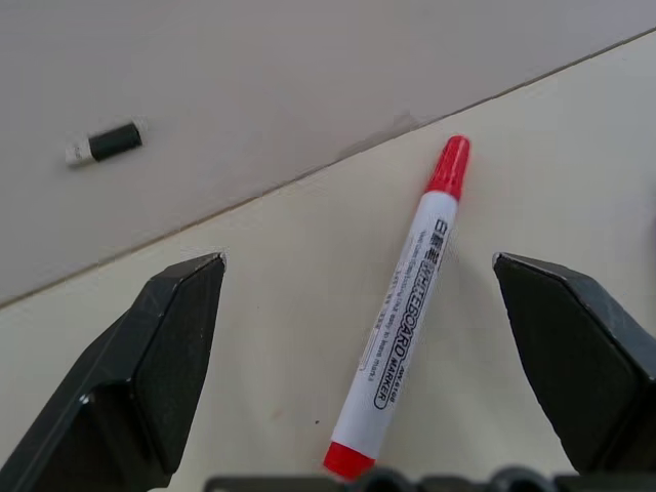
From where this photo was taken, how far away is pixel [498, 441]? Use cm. around 12 cm
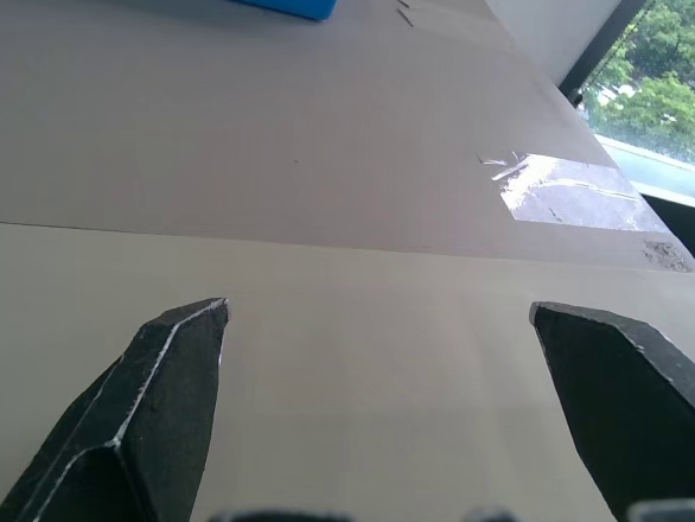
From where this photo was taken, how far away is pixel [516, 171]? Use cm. around 27 cm
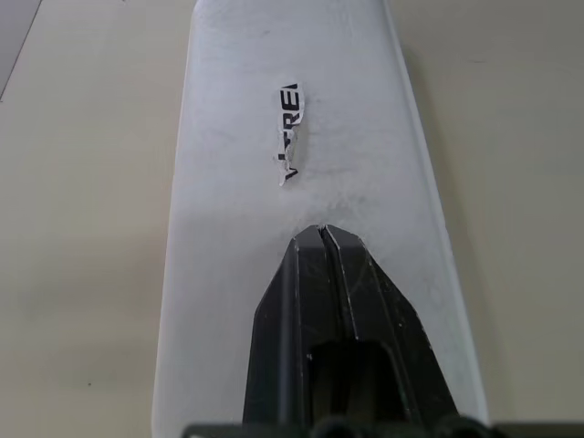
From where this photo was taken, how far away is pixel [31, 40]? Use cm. around 22 cm
